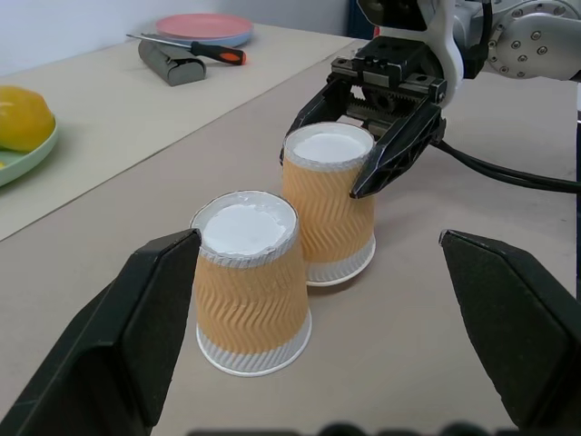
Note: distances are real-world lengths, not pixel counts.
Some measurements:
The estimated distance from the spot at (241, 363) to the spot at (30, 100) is 35.6 cm.
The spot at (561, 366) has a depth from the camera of 6.1 cm.
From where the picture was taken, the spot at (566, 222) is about 29.9 cm away.
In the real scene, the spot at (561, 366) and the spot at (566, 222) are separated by 30.2 cm, point to point.
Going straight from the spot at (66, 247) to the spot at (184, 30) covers 56.9 cm.
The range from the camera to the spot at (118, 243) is 27.8 cm.
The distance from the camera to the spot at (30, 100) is 36.5 cm.
